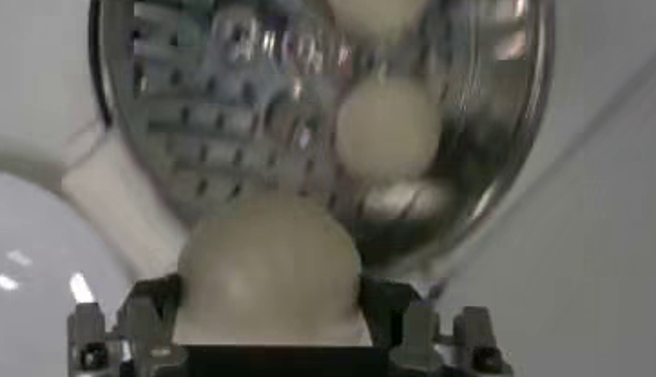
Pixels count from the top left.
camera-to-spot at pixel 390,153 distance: 40 cm
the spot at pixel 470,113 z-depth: 43 cm
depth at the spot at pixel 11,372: 48 cm
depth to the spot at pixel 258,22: 38 cm
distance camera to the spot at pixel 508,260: 68 cm
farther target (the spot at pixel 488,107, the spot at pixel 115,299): The spot at pixel 115,299
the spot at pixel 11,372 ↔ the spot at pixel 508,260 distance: 51 cm
